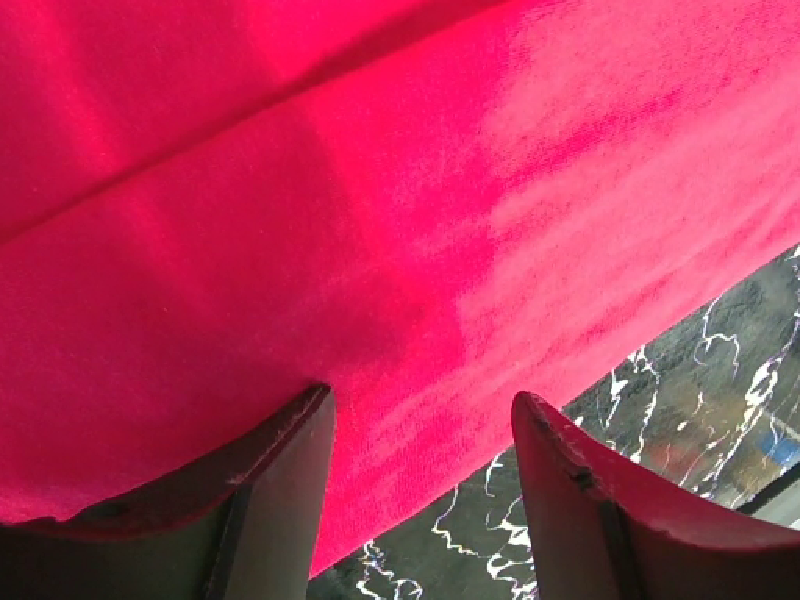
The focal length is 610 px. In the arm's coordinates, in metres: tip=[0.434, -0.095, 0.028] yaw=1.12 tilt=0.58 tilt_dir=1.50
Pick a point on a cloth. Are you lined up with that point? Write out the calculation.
Cloth: pixel (422, 178)
Where the gripper would land: (405, 386)
Gap right in the image ≈ 0.004 m
Gap up in the image ≈ 0.056 m
Image right, in the arm's axes = (cos(yaw), sin(yaw)) = (cos(1.12), sin(1.12)) = (0.436, 0.900)
Image up, in the arm's axes = (-sin(yaw), cos(yaw)) = (-0.900, 0.436)
Move = gap right * image right + gap up * image up = 0.004 * (0.436, 0.900) + 0.056 * (-0.900, 0.436) = (-0.049, 0.028) m
Goal = tip + move = (0.434, -0.095) + (-0.049, 0.028) = (0.385, -0.067) m
Length of the move = sqrt((-0.049)^2 + 0.028^2) = 0.056 m
Lined up (within 0.02 m)? 0.056 >= 0.02, so no
